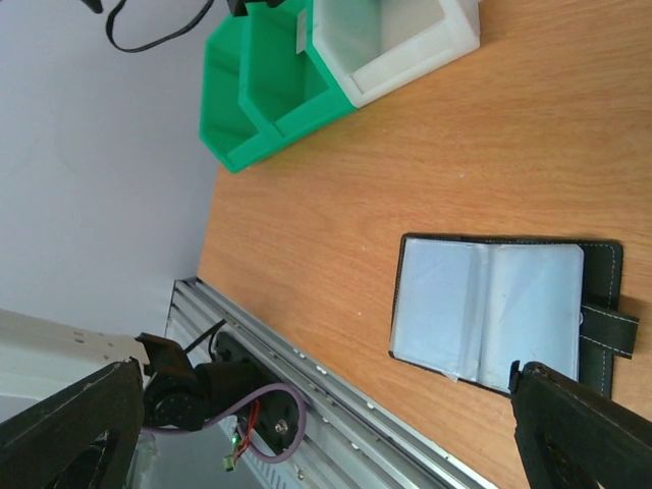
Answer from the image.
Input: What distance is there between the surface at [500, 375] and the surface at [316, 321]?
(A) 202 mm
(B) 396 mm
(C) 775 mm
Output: A
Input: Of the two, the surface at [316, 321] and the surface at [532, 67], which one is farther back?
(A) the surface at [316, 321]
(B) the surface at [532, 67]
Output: A
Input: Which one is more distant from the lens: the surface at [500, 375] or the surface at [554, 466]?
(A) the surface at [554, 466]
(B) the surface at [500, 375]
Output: B
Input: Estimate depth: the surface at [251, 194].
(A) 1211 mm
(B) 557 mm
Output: B
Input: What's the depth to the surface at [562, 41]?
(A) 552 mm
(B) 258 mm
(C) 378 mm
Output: B
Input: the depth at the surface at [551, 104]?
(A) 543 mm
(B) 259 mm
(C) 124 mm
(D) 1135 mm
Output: B
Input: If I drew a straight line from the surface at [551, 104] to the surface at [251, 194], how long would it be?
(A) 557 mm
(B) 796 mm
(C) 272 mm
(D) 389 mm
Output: D
